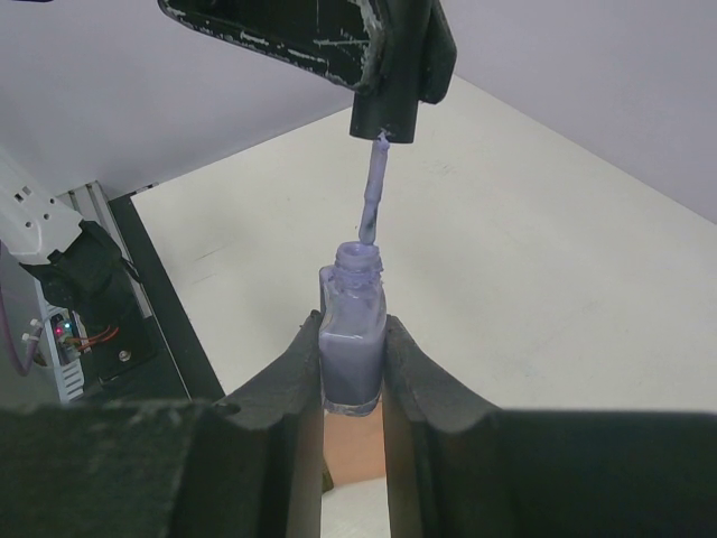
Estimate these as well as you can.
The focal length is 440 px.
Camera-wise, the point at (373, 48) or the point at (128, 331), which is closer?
The point at (373, 48)
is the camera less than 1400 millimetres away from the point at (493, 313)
Yes
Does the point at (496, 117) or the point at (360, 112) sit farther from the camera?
The point at (496, 117)
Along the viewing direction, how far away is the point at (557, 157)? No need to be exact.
751 millimetres
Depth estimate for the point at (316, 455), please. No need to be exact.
112 millimetres
